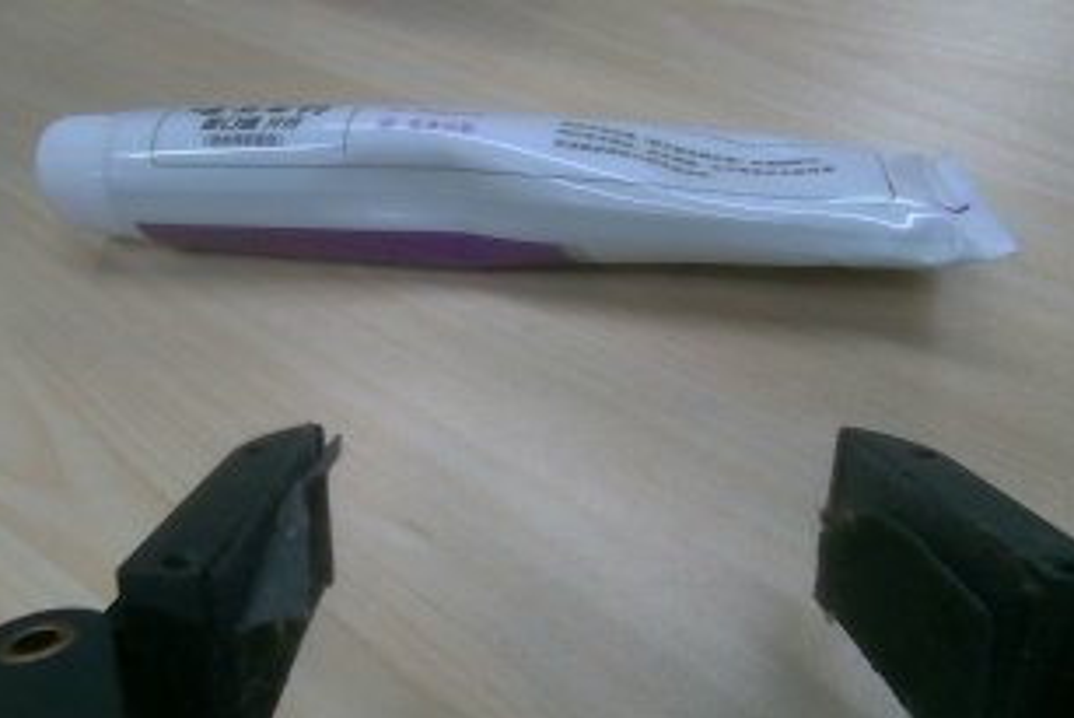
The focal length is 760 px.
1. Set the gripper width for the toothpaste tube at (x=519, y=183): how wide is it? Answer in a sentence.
To fit around the toothpaste tube at (x=519, y=183), the fingers should spread 0.029 m.
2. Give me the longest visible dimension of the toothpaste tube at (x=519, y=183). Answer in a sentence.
Along its longest axis, the toothpaste tube at (x=519, y=183) measures 0.201 m.
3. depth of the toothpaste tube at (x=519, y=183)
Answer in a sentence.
Measured from the camera, the toothpaste tube at (x=519, y=183) is 0.149 m away.
